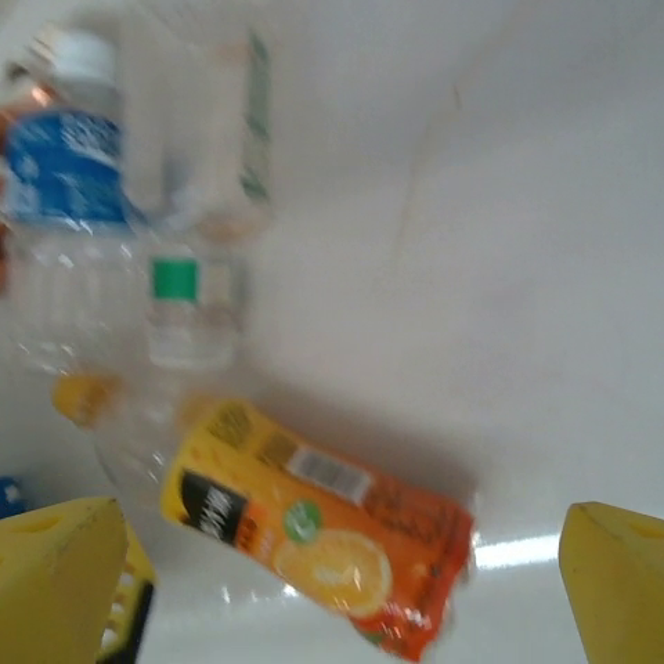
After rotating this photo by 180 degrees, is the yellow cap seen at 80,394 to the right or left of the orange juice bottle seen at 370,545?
right
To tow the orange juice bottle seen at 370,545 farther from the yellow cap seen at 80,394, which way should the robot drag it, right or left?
right
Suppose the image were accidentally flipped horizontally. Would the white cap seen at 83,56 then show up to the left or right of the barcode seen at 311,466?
right
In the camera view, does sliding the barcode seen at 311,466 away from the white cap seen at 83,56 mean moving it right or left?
right
